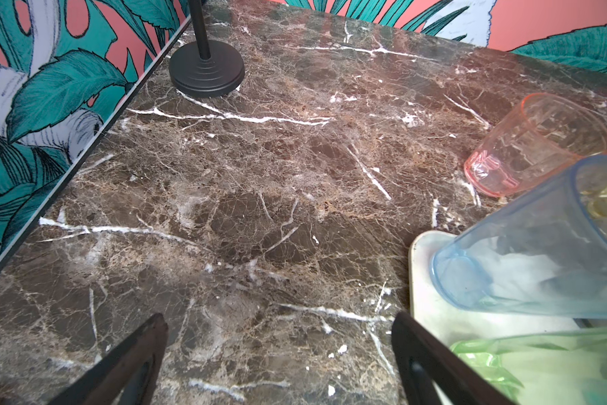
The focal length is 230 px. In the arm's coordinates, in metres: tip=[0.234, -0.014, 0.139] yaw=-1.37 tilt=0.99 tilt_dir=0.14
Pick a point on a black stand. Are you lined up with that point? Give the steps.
Black stand: at (207, 66)
Where the gripper would land if lowered straight down: (262, 331)
Error right in the picture: about -0.088 m
Error up in the picture: about 0.320 m
Picture right, in the arm's axes = (cos(yaw), sin(yaw)) = (cos(-1.37), sin(-1.37)) = (0.199, -0.980)
Picture up, in the arm's axes = (-sin(yaw), cos(yaw)) = (0.980, 0.199)
Move = error right * picture right + error up * picture up = -0.088 * (0.199, -0.980) + 0.320 * (0.980, 0.199) = (0.296, 0.150) m
Goal = tip + move = (0.234, -0.014) + (0.296, 0.150) = (0.530, 0.136) m
Distance to move = sqrt(0.296^2 + 0.150^2) = 0.332 m
Lined up (within 0.02 m)? 0.332 >= 0.02, so no
